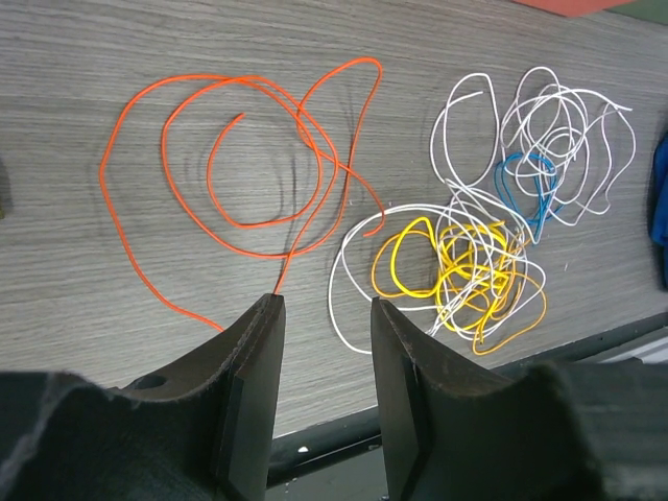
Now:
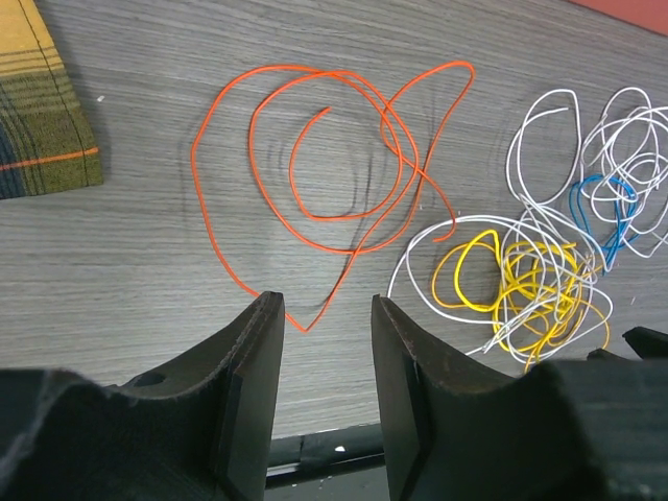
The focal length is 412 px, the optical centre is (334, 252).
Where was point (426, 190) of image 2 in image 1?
[354, 185]
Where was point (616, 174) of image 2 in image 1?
[535, 150]
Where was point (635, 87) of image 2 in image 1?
[542, 66]
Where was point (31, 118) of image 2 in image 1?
out of view
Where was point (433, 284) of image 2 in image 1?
[373, 276]
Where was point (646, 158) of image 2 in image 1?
[561, 132]
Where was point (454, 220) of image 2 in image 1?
[383, 212]
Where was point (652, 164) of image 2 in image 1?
[567, 137]
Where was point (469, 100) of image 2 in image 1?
[385, 93]
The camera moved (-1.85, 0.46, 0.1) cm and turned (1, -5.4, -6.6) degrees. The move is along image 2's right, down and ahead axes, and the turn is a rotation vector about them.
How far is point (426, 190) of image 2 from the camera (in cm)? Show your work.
Same point in image 1: (354, 185)
Lens distortion: small
With the camera's turn undone = (354, 185) rotated by (-1, 5.4, 6.6) degrees = (400, 197)
Disparity in x = 400 - 426 = -26 px
Pixels from centre = 400 - 334 = 66 px
Depth = (focal length · move right - pixels from centre · move ahead) / disparity = (412 · (-1.85) - 66 · 0.1) / (-26) = (-762.2 - 6.6) / (-26) = -768.8 / (-26) = 29.6 cm
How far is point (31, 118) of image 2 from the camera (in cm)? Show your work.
Same point in image 1: out of view, so can't triangulate
Depth by eye ≈ 17.5 cm
